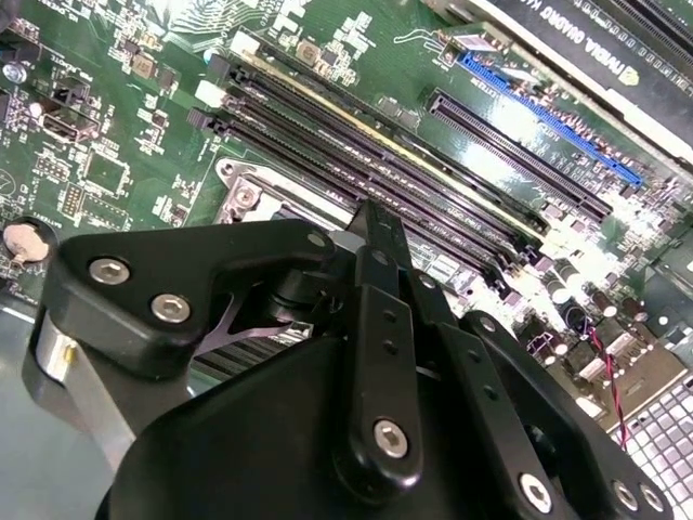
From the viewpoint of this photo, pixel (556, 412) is 10 cm away.
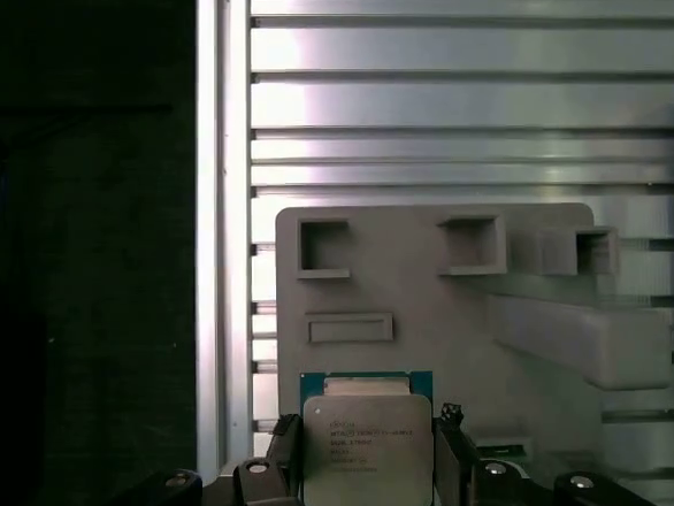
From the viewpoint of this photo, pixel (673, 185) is 32 cm away.
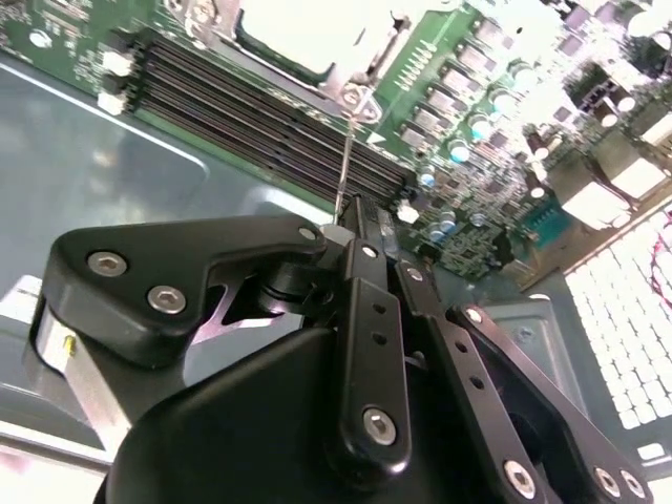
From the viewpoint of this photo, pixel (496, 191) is 22 cm away.
